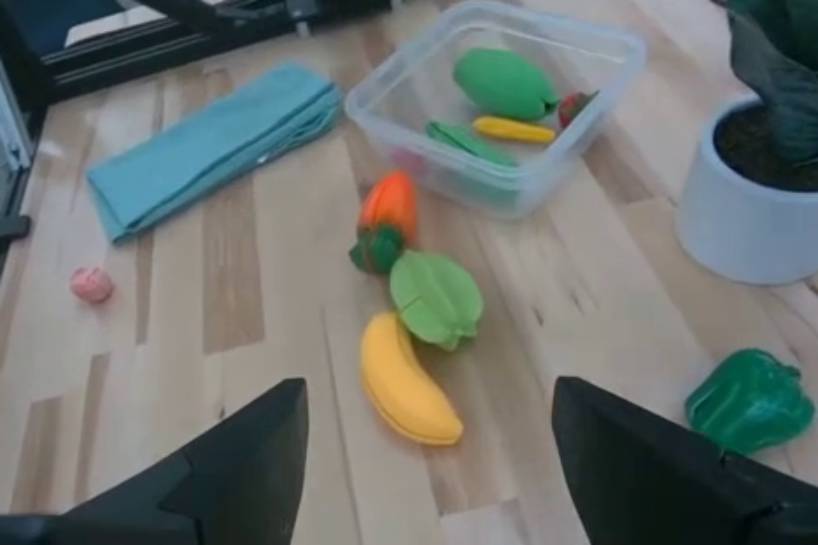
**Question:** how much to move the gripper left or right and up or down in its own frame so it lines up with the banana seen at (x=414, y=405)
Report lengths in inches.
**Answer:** 0.3 in right and 4.4 in down

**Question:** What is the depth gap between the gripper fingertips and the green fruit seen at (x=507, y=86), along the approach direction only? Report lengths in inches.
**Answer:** 15.1 in

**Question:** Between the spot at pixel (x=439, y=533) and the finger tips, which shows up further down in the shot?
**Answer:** the spot at pixel (x=439, y=533)

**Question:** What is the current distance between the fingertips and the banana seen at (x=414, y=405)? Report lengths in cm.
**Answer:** 21.3 cm

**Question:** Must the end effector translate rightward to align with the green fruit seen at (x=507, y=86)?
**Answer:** yes

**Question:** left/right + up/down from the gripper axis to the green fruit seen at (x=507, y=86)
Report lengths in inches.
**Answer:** 3.5 in right and 2.2 in up

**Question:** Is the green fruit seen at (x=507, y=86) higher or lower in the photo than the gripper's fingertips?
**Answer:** higher

